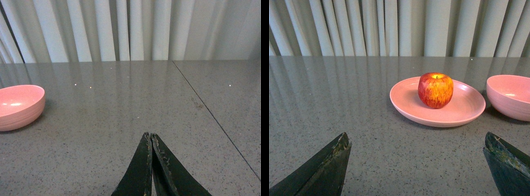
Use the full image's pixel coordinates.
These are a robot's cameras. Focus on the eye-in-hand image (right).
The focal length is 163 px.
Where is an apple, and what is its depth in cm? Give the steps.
Location: (436, 90)
Endpoints: (417, 90), (453, 90)
Span in the image = 453 - 417 = 36 px
Actual span ≈ 6.8 cm
Depth = focal length × actual span / span in the image = 163 × 6.8 / 36 = 30.8 cm
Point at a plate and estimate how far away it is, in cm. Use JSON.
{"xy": [408, 106], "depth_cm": 34.3}
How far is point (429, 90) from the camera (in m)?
0.306
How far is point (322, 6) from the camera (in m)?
0.626
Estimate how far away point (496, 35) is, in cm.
66.0
